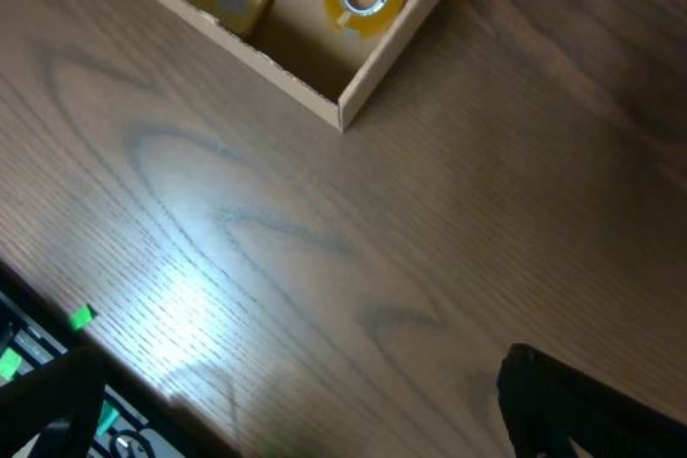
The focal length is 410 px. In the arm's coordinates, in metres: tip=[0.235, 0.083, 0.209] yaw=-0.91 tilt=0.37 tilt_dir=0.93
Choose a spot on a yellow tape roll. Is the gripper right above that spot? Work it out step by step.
Yellow tape roll: at (363, 23)
Where the gripper would land: (326, 251)
Offset right in the picture ≈ 0.024 m
Offset up in the picture ≈ 0.159 m
Picture right, in the arm's axes = (cos(yaw), sin(yaw)) = (cos(-0.91), sin(-0.91)) = (0.614, -0.790)
Picture up, in the arm's axes = (-sin(yaw), cos(yaw)) = (0.790, 0.614)
Move = offset right × picture right + offset up × picture up = 0.024 × (0.614, -0.790) + 0.159 × (0.790, 0.614) = (0.140, 0.079) m
New position = tip + move = (0.235, 0.083) + (0.140, 0.079) = (0.375, 0.162) m
Length of the move = √(0.140² + 0.079²) = 0.161 m
Lined up (within 0.02 m)? 0.161 ≥ 0.02, so no
